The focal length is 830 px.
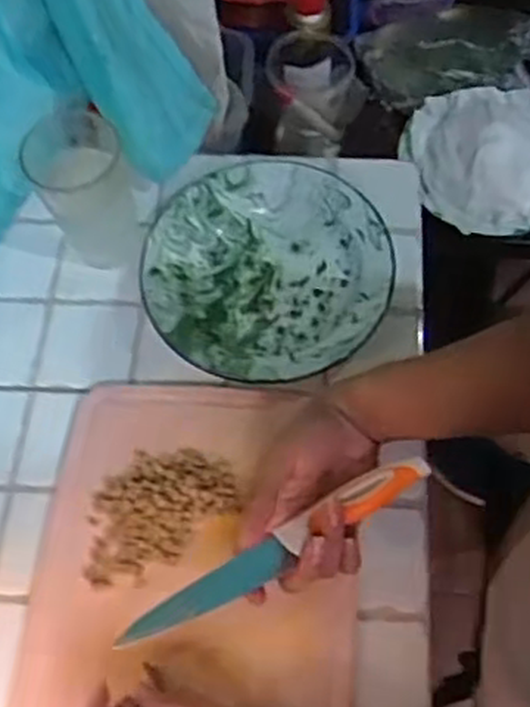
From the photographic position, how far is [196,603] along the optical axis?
59.5cm

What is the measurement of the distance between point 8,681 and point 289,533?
0.752 ft

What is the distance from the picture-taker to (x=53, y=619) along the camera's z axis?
2.081 feet

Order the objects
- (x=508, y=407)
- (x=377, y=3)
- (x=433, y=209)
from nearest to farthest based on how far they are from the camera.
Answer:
(x=508, y=407), (x=433, y=209), (x=377, y=3)

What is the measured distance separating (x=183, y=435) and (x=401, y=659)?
0.776 feet

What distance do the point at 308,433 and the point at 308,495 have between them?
0.045 metres

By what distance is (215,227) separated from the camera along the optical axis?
29.58 inches

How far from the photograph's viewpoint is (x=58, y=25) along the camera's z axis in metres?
0.652

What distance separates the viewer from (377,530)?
25.57 inches

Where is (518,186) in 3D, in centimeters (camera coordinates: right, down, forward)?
(28.7, -18.8, 91.3)

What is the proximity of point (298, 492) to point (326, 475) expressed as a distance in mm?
25

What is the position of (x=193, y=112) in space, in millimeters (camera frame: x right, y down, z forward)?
(-66, -223, 758)

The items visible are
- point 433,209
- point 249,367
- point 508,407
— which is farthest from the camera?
point 433,209

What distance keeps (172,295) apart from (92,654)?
28.5 cm

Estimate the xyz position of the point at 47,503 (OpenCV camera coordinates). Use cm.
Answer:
(-17.1, 11.7, 67.3)

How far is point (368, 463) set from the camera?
0.628 m

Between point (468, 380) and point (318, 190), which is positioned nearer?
point (468, 380)

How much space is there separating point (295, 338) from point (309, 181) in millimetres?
146

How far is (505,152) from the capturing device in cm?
92.2

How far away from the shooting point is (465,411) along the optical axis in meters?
0.614

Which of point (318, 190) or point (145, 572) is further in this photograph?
point (318, 190)

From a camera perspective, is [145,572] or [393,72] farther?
[393,72]

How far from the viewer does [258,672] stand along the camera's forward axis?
2.026 feet
